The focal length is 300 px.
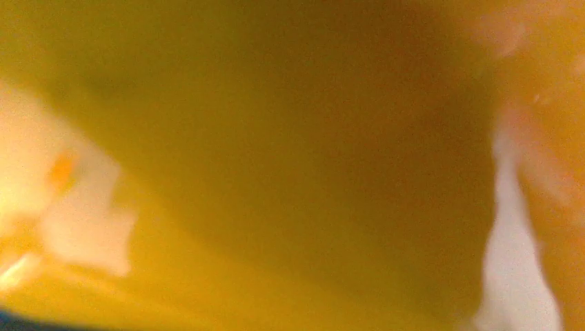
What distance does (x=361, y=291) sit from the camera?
1.9 cm

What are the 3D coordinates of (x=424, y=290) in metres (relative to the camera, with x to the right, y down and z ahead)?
(0.008, 0.008, 0.019)

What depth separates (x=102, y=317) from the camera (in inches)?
0.74

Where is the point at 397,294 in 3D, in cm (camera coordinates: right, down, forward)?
(0.7, 0.8, 1.9)

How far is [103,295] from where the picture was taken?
19 mm

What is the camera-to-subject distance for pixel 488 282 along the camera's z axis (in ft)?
0.064

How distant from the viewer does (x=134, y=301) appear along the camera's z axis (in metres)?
0.019

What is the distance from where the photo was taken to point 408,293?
0.063ft

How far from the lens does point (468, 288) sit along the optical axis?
19 mm

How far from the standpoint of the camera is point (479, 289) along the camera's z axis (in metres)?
0.019

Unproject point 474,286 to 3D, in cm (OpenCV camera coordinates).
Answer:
(1.2, 0.8, 1.9)

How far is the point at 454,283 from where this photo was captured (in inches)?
0.76
